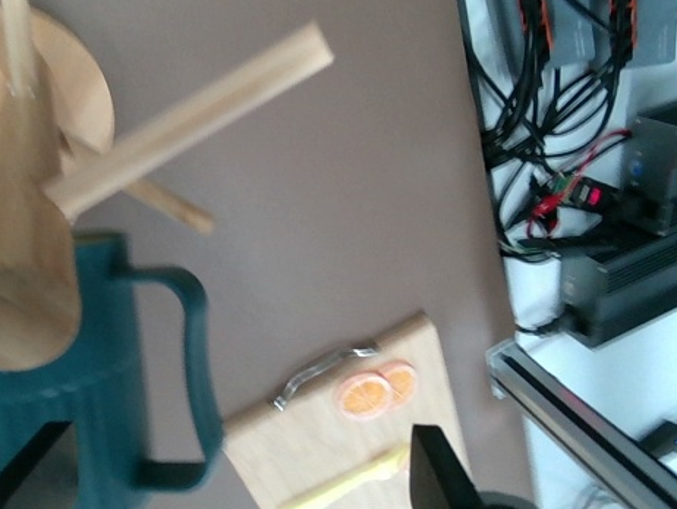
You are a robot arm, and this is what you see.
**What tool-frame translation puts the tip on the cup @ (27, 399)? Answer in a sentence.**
The fingertips need to go 6.3 cm left, 1.6 cm up and 0.1 cm forward.

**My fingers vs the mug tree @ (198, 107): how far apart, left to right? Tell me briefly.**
Just about 0.8 cm left.

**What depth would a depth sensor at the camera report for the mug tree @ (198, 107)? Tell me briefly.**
About 13.4 cm from the camera.

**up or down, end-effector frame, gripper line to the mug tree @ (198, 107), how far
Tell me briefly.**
Jog 9.6 cm up.

